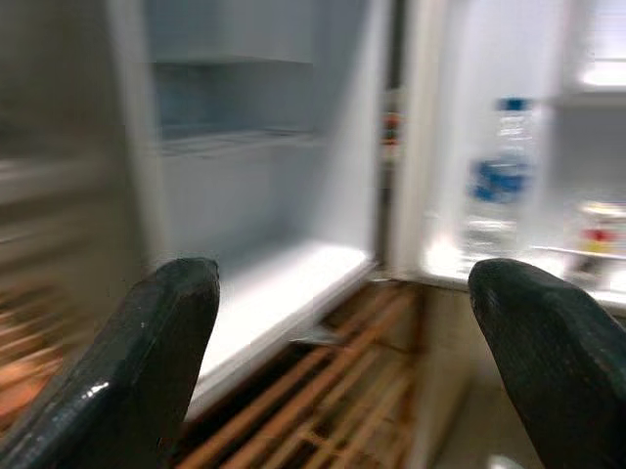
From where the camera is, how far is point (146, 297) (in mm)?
72

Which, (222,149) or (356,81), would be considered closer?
(222,149)

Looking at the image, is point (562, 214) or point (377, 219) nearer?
point (562, 214)

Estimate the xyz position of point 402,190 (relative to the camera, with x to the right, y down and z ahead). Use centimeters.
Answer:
(11.7, -6.3, 55.0)

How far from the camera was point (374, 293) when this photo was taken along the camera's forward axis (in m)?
0.595

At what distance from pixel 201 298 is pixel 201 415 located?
0.328 meters

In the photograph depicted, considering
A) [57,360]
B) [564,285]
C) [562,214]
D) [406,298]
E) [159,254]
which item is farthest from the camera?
[406,298]

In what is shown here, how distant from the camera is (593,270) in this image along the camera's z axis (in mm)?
445

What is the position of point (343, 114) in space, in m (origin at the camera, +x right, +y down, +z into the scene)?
(0.038, -0.174, 0.571)

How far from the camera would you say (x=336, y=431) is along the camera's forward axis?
1.894ft

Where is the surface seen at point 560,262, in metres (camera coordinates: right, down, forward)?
(0.302, 0.033, 0.492)

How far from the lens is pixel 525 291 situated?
77mm

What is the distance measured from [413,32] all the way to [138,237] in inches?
16.27

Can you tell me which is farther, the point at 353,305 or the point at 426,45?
the point at 353,305

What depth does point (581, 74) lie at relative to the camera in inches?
17.12

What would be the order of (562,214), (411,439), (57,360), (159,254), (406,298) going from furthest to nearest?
(411,439), (406,298), (562,214), (57,360), (159,254)

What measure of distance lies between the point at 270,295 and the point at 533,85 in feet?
1.325

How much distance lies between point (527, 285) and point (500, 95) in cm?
47.3

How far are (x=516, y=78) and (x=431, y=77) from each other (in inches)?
3.86

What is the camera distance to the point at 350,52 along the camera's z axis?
0.542 m

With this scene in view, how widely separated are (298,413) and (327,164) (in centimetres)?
35.9

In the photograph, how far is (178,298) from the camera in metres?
0.074

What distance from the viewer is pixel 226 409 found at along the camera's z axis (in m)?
0.387
